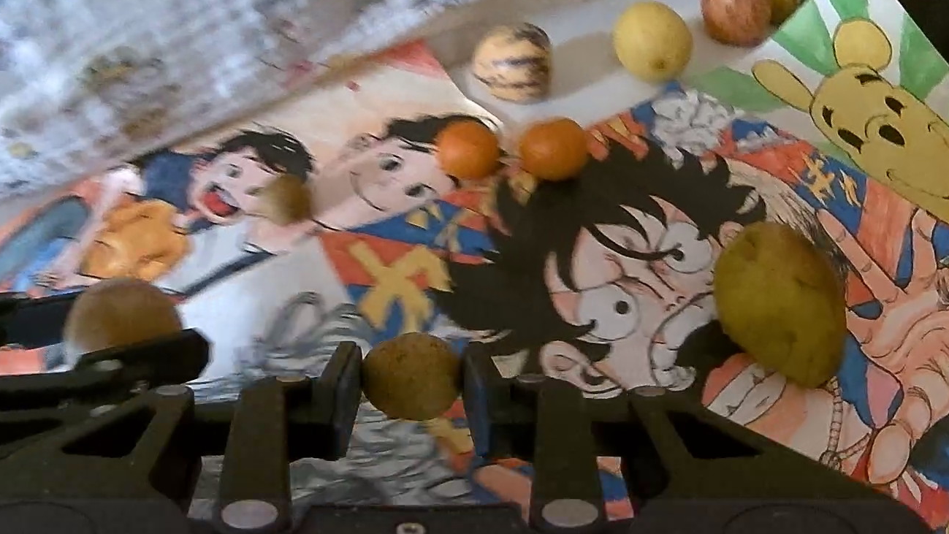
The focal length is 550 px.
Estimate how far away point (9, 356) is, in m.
0.244
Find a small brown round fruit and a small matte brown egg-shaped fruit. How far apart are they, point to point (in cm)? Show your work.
Small brown round fruit: at (735, 3), depth ≈ 35.4 cm
Small matte brown egg-shaped fruit: at (410, 376), depth ≈ 12.6 cm
Offset in the image plane ≈ 33.6 cm
Depth offset = 35.4 − 12.6 = 22.8 cm
Total distance = √(offset in the image plane² + depth offset²) = √(33.6² + 22.8²) = 40.6 cm
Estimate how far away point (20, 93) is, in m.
0.250
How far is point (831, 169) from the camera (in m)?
0.239
